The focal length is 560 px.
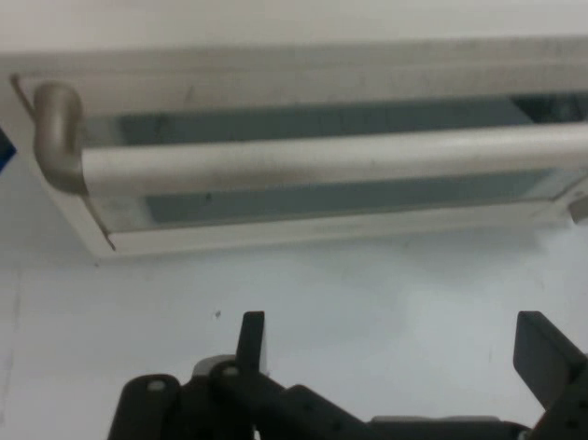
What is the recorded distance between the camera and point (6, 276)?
0.516 m

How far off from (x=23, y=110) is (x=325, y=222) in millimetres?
275

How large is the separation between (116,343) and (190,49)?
0.334 m

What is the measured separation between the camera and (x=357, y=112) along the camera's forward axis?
355mm

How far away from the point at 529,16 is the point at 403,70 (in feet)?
0.215

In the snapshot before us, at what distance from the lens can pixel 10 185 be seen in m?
0.545

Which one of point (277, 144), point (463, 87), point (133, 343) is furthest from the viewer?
point (133, 343)

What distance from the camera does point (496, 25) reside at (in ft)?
0.905

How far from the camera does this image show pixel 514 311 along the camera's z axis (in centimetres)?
56.1

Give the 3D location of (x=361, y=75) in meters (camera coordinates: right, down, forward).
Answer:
(0.034, -0.073, 0.285)

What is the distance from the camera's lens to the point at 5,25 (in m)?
0.245

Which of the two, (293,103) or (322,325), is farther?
(322,325)

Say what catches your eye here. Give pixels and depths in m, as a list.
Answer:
- handle bar (332, 158): 0.266 m

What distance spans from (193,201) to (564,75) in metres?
0.282

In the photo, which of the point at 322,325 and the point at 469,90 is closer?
the point at 469,90

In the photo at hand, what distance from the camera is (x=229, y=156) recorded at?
0.849 ft

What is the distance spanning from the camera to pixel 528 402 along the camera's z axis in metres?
0.532

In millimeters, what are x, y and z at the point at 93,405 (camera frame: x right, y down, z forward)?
(-171, 160, 489)
